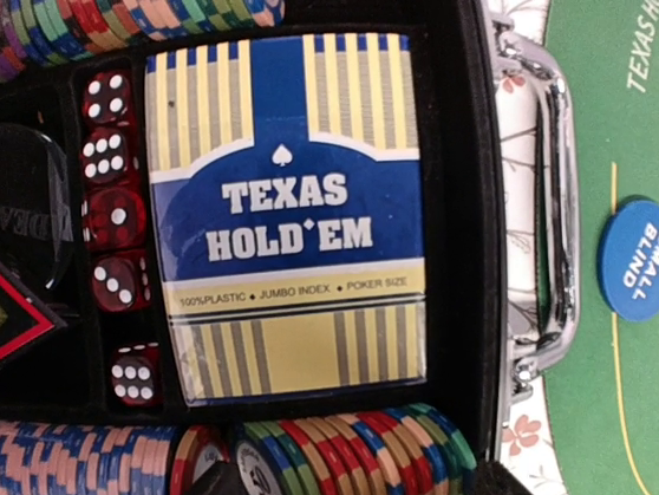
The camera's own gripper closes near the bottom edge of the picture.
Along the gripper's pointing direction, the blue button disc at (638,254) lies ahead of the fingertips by 6.0 cm.
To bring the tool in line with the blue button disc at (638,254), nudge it right.
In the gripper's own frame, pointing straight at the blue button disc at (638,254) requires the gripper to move up.
